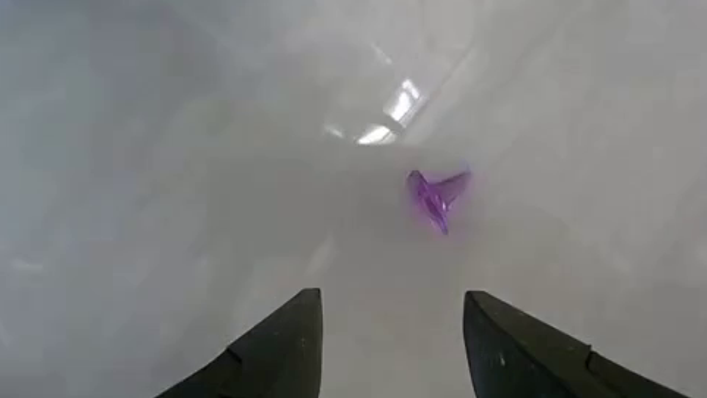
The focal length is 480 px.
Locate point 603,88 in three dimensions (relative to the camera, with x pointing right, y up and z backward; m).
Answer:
(0.089, 0.039, -0.171)

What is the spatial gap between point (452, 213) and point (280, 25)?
8.4cm

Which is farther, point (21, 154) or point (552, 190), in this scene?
point (552, 190)

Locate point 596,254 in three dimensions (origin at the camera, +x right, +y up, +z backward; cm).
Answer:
(9.4, -2.2, -18.2)

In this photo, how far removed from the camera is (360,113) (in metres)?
0.157

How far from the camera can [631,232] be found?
7.20 inches

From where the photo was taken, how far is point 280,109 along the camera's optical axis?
0.153 meters

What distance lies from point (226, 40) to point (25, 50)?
0.186 ft

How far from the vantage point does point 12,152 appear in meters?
0.141

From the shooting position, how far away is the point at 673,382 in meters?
0.200

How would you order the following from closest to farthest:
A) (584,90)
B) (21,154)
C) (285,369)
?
1. (285,369)
2. (21,154)
3. (584,90)

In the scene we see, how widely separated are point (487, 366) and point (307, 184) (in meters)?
0.088

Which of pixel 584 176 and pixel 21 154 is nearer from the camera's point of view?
pixel 21 154

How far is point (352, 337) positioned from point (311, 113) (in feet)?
0.262

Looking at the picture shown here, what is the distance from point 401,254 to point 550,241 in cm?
5.8

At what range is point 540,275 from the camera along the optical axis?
0.179 meters

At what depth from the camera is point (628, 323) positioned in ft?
0.624

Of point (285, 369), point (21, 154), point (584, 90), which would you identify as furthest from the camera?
point (584, 90)

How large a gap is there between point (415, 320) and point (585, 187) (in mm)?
80

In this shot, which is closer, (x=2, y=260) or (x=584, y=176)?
(x=2, y=260)

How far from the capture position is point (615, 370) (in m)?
0.067

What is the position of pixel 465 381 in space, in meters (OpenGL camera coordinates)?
(0.044, -0.071, -0.182)

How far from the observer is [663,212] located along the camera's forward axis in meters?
0.184
